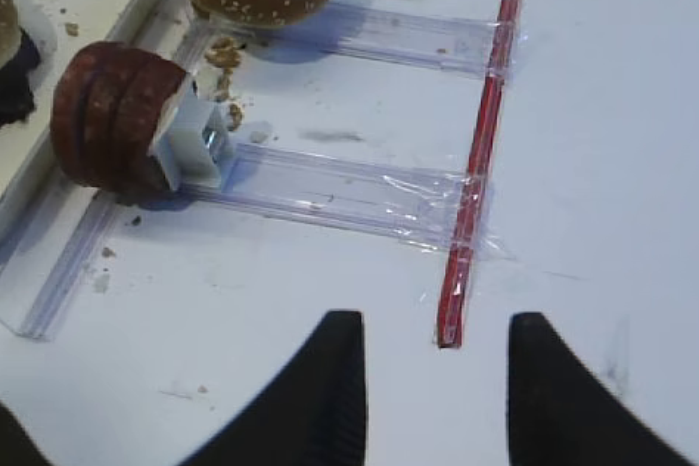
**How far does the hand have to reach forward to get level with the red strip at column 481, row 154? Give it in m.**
The red strip at column 481, row 154: 0.236 meters.

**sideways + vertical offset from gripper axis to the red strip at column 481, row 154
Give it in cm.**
Move 2.4 centimeters to the right and 5.1 centimeters down.

